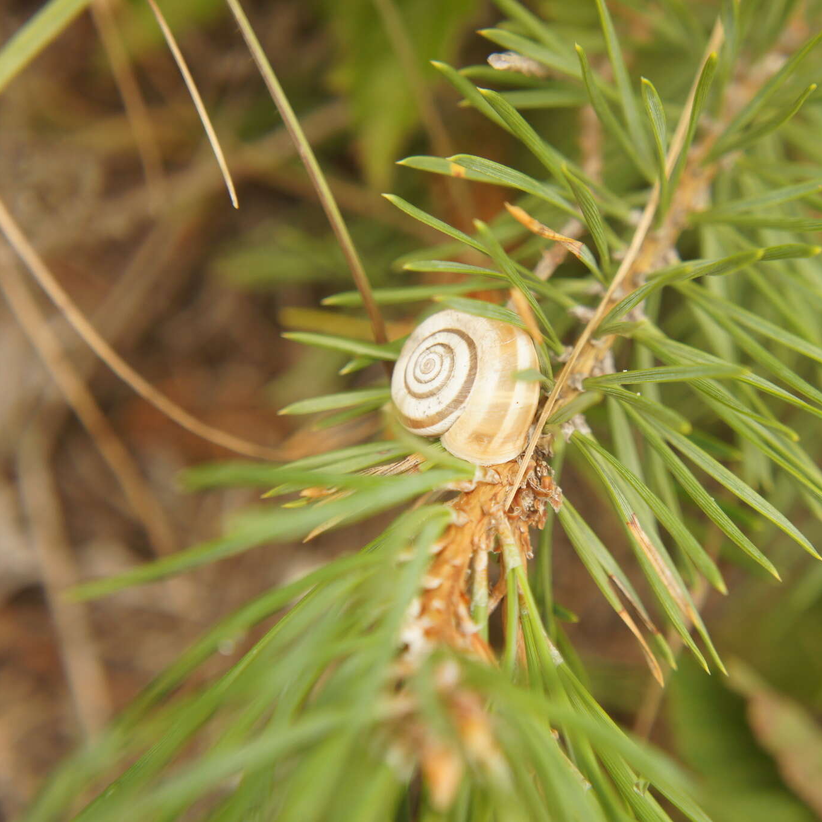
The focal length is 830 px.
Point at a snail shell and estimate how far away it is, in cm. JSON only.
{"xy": [467, 385], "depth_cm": 7.3}
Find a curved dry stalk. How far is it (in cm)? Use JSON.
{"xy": [622, 269], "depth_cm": 8.2}
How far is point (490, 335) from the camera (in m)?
0.074
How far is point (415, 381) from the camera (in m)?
0.074
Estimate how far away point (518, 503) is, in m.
0.077
